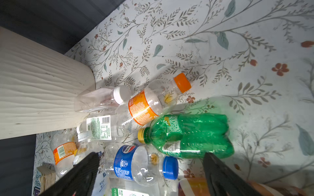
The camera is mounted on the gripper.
Q1. how big is the green bottle @ (192, 133) lengthwise
Use cm. Number only.
A1. 14.4

Q2. What's the straight distance from the orange-labelled bottle @ (146, 106) over to the green bottle @ (192, 133)? Use cm. Number only.
A2. 8.7

Q3. Work out how far the orange-labelled bottle @ (146, 106) is from the camera's viewpoint. Use cm. Number only.
A3. 19.8

